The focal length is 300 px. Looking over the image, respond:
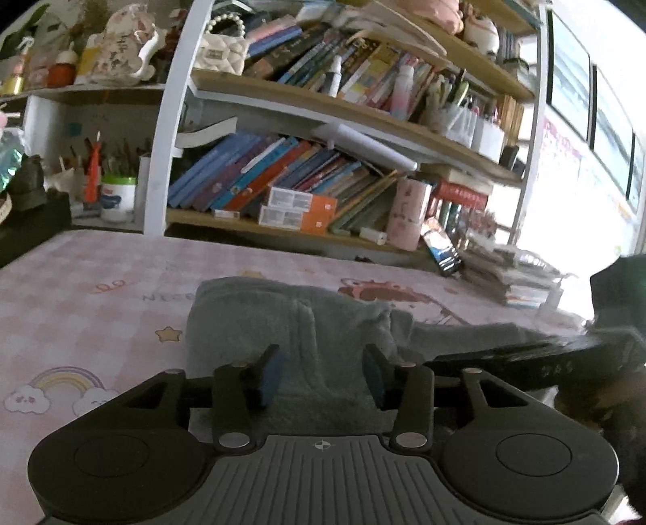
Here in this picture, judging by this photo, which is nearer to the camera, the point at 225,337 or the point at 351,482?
the point at 351,482

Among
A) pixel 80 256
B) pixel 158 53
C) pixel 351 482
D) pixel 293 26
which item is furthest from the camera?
pixel 293 26

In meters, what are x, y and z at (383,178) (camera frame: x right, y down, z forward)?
(0.142, -0.238, 0.681)

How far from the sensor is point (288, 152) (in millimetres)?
613

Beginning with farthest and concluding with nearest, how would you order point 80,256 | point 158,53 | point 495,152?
point 495,152, point 158,53, point 80,256

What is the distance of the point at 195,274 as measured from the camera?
1.279 feet

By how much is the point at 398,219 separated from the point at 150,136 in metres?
0.686

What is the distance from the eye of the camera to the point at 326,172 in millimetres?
648

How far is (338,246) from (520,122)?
728mm

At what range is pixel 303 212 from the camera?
0.609 m

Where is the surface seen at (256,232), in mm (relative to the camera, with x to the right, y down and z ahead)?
(-143, -97, 626)

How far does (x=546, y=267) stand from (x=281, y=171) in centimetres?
70.0

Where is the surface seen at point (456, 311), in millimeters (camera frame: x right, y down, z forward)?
(230, 58, 484)

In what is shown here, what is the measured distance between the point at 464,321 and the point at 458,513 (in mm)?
457

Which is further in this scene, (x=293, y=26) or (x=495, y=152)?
(x=495, y=152)

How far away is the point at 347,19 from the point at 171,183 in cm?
53.2

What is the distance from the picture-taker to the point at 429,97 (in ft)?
2.092

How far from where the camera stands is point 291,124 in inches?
26.05

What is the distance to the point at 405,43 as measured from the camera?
0.537 meters

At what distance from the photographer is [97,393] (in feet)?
0.507

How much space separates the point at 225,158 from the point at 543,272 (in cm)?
79.5

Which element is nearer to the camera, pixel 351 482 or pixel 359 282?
pixel 351 482

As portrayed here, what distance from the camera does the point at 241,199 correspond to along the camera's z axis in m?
0.612
